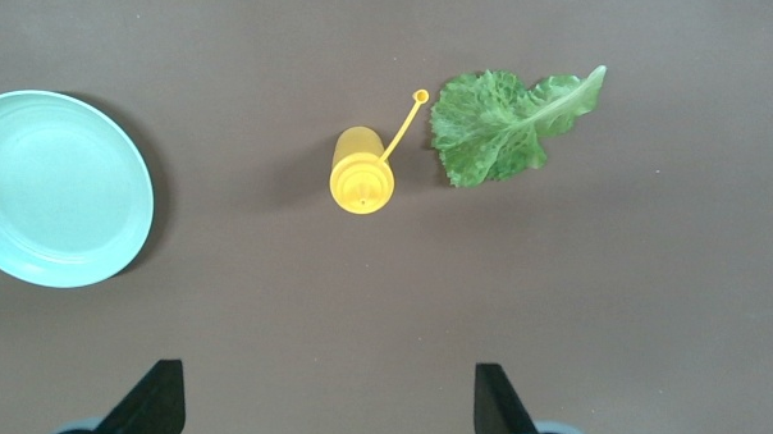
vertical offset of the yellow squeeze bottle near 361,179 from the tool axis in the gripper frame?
Up 1.9 in.
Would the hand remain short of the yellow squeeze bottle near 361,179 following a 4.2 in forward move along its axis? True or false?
True.
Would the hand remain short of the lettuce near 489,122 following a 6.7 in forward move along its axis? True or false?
True.
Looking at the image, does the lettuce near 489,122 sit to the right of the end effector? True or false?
True.
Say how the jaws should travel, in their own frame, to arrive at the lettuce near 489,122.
Right 5.2 in / up 3.6 in / forward 12.9 in.
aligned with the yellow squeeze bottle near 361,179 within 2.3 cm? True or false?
False.
